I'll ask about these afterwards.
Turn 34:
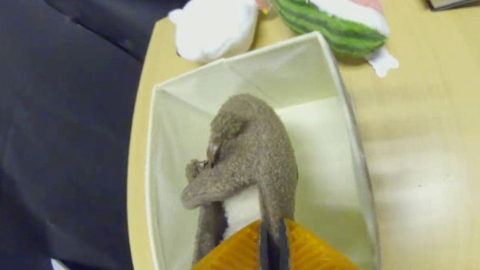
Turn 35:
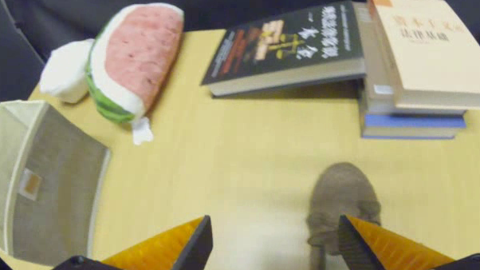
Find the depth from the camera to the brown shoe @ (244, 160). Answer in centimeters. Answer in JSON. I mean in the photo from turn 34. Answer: {"answer_cm": 16}
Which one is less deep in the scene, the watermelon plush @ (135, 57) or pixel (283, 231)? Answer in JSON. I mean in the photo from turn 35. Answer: {"answer": "pixel (283, 231)"}
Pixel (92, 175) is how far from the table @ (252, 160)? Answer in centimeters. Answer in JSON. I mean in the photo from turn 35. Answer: {"answer_cm": 28}
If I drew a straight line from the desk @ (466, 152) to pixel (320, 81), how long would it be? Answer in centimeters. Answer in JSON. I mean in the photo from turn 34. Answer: {"answer_cm": 22}
